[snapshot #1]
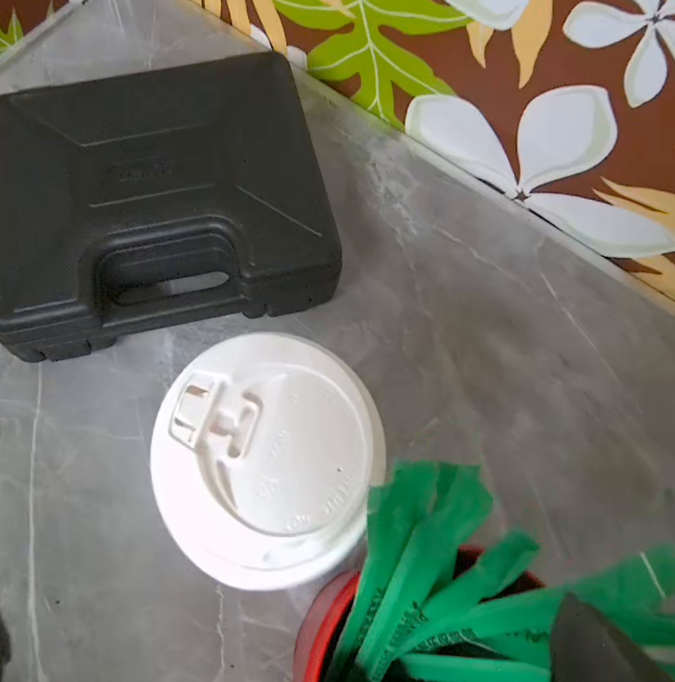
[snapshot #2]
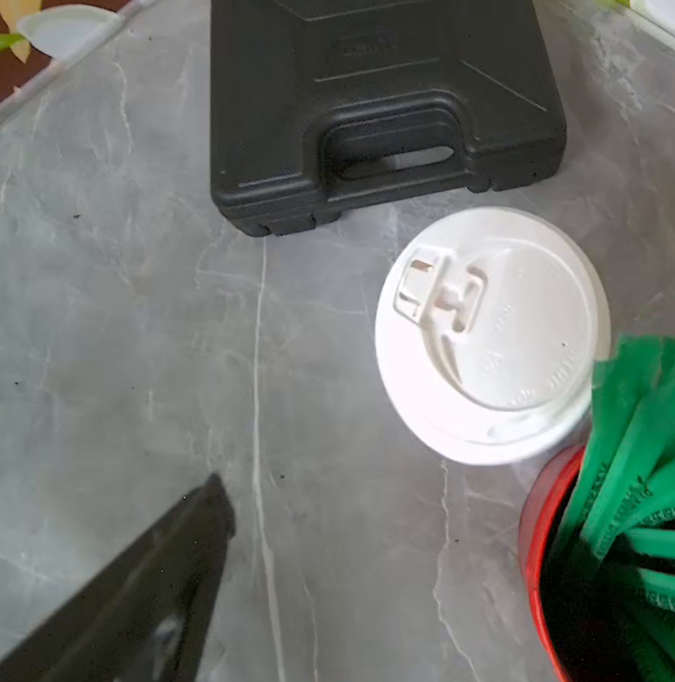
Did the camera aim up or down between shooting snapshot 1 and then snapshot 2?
down
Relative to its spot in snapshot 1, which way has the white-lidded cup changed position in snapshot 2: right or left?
right
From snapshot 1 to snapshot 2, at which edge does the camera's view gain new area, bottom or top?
bottom
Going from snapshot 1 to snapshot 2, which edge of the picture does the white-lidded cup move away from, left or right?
left
